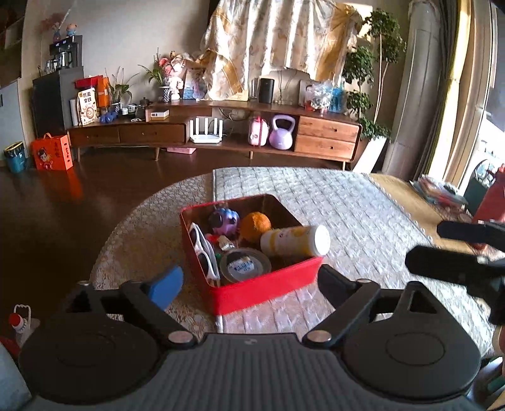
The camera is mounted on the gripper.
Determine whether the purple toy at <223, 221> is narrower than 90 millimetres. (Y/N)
Y
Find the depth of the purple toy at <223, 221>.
around 397 millimetres
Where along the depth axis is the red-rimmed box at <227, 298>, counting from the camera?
around 283 millimetres
